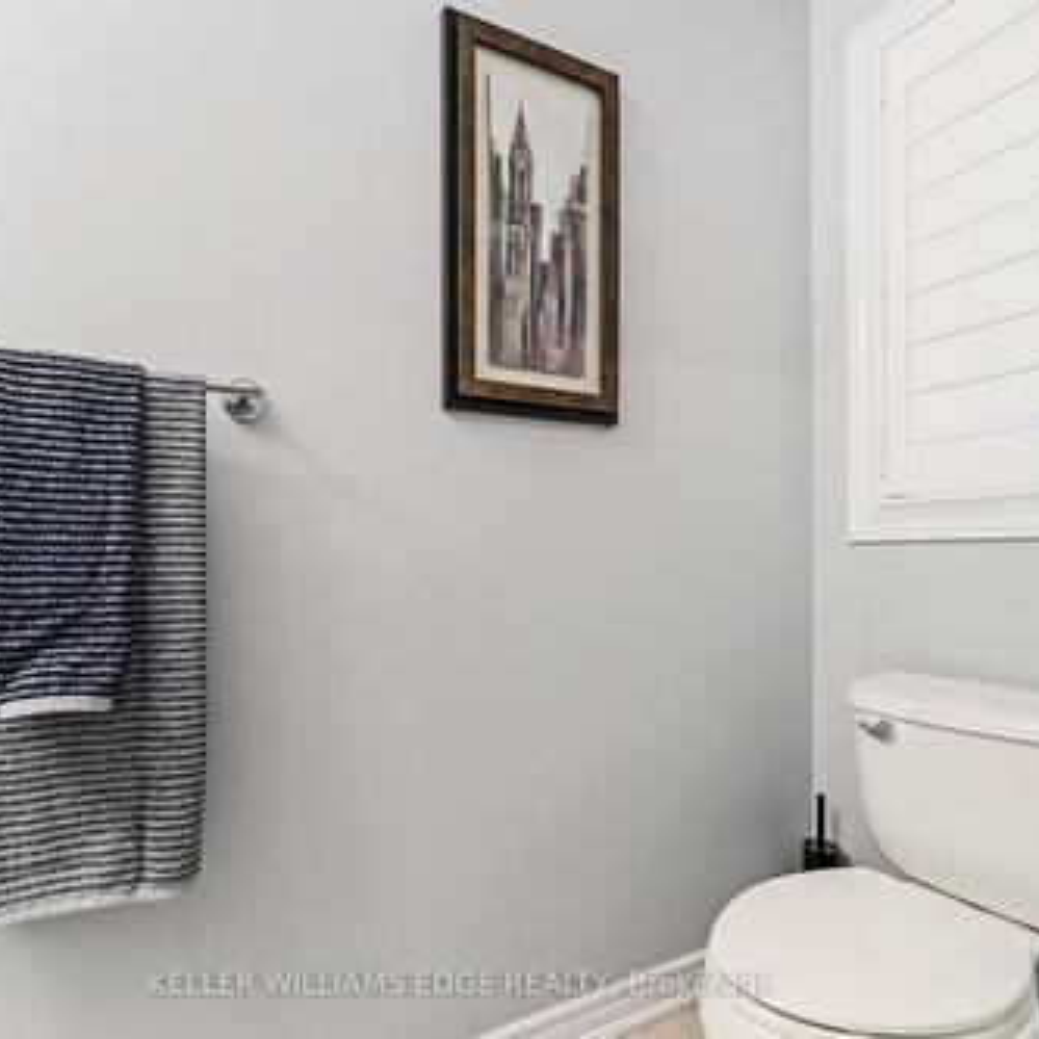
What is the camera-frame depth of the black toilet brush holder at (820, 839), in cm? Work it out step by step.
Edge pixels: (817, 792), (843, 867)
Real size across the view ≈ 17.0 cm
Apparent size = √((843 - 817)² + (867 - 792)²) = 79 px
Focal length ≈ 730 px
Depth = focal length · real size / apparent size = 730 · 17.0 / 79 = 157.1 cm
